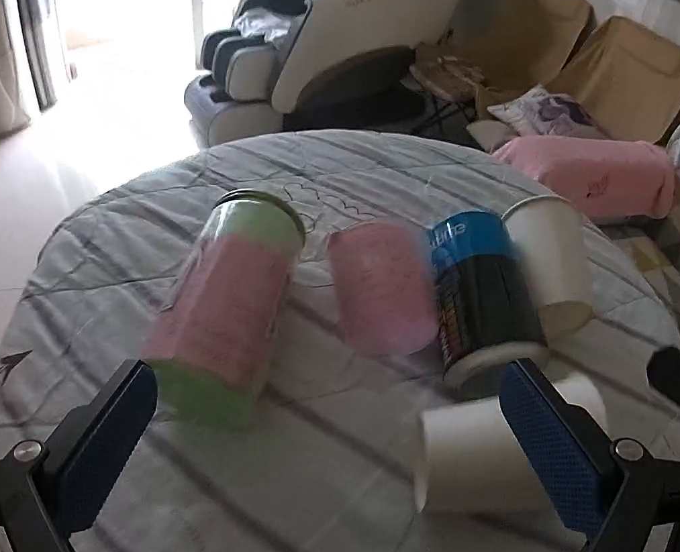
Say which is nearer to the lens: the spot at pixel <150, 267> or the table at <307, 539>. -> The table at <307, 539> is in front.
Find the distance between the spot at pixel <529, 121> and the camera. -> About 114 centimeters.
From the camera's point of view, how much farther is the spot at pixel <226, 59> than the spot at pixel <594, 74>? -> It's 32 centimeters deeper.
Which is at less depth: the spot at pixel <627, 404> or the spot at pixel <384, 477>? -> Should be the spot at pixel <384, 477>.
